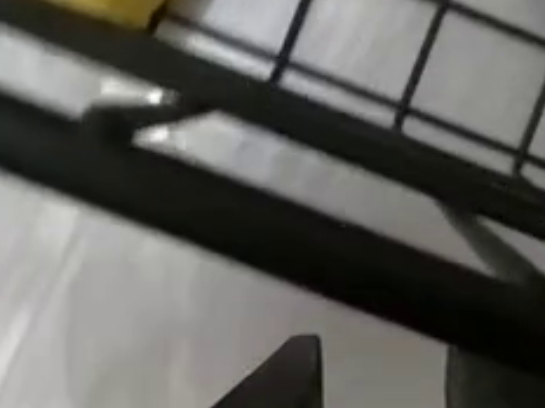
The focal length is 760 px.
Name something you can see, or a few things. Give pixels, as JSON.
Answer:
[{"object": "low wire", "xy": [355, 294]}]

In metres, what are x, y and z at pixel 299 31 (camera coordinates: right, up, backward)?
(0.006, 0.037, -0.168)

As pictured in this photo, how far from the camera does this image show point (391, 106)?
16.8cm

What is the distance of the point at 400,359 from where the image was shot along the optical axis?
0.545 feet

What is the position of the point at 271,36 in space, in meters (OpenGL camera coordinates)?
(0.000, 0.036, -0.168)

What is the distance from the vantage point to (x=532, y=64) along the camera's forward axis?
168 mm

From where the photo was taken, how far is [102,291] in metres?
0.17

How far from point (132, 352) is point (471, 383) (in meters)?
0.09

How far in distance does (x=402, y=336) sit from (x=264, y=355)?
3.1 cm

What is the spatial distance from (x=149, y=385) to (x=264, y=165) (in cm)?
5.4

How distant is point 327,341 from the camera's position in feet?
0.55

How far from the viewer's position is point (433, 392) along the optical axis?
0.17m

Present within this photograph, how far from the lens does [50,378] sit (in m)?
0.17

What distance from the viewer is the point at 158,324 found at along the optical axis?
166 mm
